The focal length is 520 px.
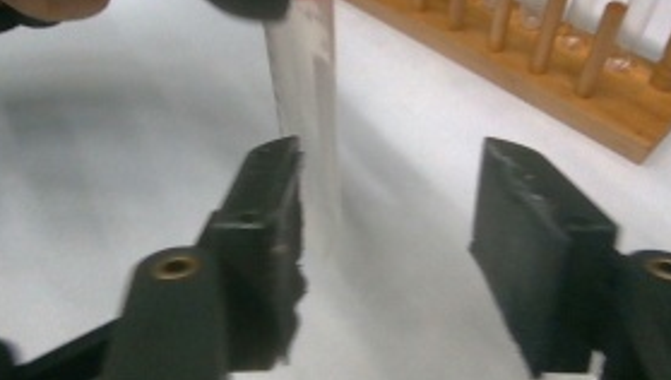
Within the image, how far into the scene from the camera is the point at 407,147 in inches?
11.35

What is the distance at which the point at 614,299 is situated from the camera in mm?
73

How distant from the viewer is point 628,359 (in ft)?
0.224

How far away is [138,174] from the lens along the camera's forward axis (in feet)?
0.931

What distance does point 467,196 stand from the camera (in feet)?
0.872

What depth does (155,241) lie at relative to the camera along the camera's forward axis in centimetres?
25.6

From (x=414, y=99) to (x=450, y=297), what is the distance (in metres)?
0.129

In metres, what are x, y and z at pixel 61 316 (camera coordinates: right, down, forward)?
(-0.121, 0.056, 0.234)

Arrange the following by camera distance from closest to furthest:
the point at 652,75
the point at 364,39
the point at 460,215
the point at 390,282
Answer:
the point at 390,282
the point at 460,215
the point at 652,75
the point at 364,39

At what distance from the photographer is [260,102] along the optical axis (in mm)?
315

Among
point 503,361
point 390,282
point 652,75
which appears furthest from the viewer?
point 652,75

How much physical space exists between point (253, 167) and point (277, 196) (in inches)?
0.49

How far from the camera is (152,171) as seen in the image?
11.18 inches

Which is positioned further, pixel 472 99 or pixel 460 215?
pixel 472 99

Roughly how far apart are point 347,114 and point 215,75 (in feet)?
0.305

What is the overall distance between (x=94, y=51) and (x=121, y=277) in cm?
18.6

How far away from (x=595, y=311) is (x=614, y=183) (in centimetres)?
21.7

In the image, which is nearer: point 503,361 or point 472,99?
point 503,361

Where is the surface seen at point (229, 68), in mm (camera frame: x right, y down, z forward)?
(-69, -80, 337)

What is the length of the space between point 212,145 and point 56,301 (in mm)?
110

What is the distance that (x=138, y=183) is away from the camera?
280 millimetres

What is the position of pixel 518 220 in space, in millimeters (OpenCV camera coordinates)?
(30, 5, 87)

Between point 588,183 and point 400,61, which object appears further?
point 400,61
